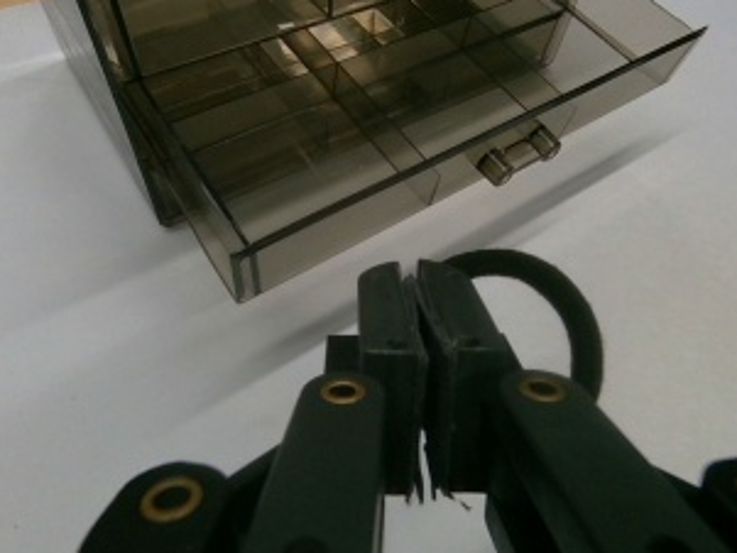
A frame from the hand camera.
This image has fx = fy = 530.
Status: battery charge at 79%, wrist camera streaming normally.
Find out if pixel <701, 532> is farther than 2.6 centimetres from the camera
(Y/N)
Y
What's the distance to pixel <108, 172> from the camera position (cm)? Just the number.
23.8
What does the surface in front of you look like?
It is a plain, smooth, pale white or light grey surface.
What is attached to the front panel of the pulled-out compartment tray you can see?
A small see-through handle is attached to its front panel.
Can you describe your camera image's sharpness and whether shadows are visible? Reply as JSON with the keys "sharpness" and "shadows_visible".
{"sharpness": "slightly soft", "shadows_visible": true}
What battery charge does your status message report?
The status message reports a battery charge of 79%.
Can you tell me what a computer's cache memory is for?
Cache memory keeps frequently used data close to the processor so it can be accessed faster.
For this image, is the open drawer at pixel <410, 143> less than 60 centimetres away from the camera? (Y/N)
Y
